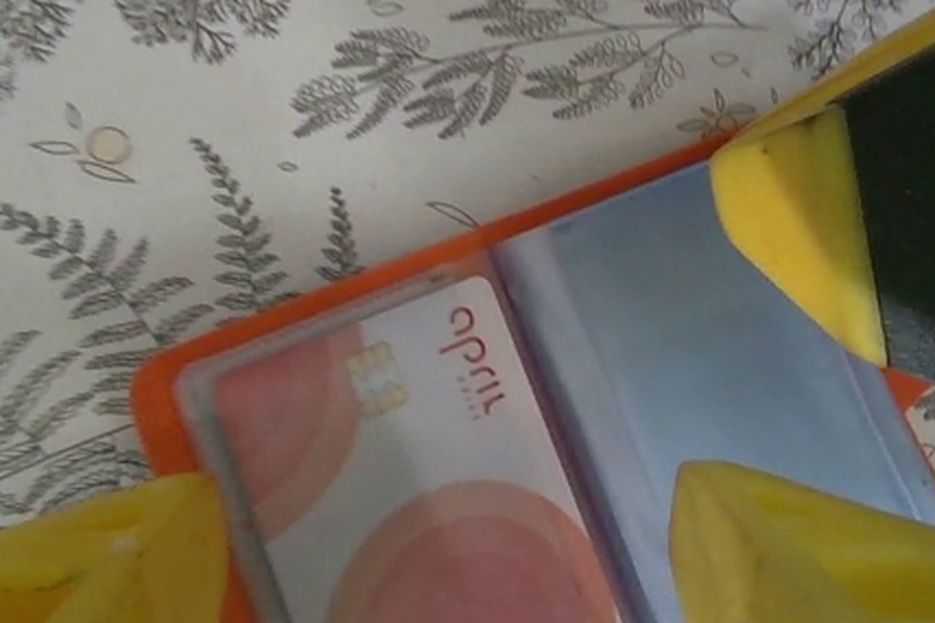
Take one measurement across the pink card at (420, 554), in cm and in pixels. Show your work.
Real size: about 5.6 cm
Opposite edges: (287, 609), (570, 493)
Size in pixels = sqrt((570 - 287)^2 + (609 - 493)^2) = 306 px
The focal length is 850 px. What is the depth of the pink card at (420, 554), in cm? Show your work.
Depth = focal length * real size / size in pixels = 850 * 5.6 / 306 = 15.6 cm
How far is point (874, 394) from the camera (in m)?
0.179
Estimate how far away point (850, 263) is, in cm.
10.9
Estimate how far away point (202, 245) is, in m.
0.161
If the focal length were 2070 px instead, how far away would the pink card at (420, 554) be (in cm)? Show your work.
Depth = focal length * real size / size in pixels = 2070 * 5.6 / 306 = 37.9 cm
